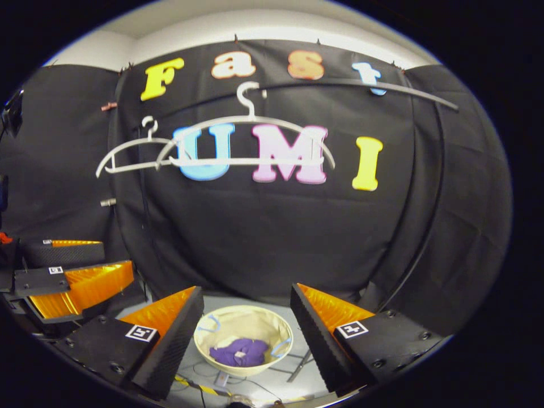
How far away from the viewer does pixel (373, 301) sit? 92 centimetres
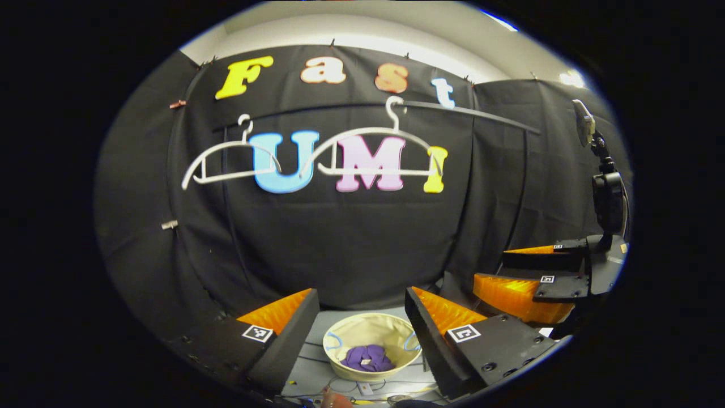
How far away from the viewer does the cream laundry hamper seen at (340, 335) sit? 61 centimetres
